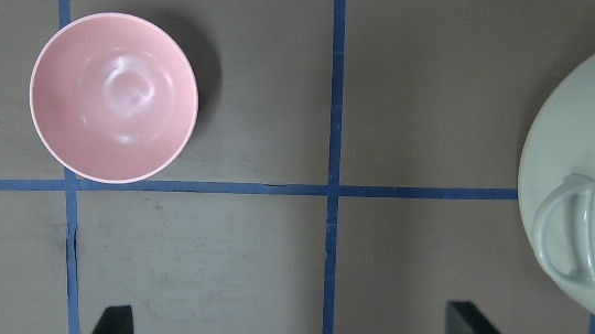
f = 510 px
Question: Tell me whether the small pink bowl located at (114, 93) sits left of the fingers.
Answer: yes

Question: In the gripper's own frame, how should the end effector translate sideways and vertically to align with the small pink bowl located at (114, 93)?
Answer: left: 0.130m, up: 0.059m

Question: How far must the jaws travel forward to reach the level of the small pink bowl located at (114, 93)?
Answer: about 0.296m

